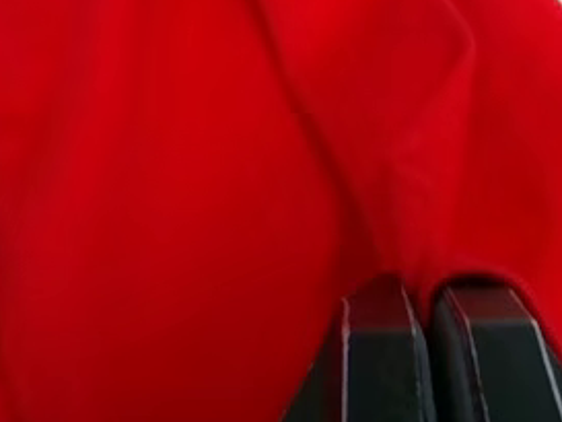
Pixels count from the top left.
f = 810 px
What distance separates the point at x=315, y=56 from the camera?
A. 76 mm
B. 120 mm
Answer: B
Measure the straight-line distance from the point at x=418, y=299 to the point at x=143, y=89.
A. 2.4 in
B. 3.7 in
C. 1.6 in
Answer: A
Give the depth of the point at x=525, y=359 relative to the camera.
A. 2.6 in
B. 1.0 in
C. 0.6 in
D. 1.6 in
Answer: A
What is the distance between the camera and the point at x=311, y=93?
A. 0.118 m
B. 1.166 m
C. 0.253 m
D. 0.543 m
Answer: A
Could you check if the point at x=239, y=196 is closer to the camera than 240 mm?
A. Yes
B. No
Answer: A
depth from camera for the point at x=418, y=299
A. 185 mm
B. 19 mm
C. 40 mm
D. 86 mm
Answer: D
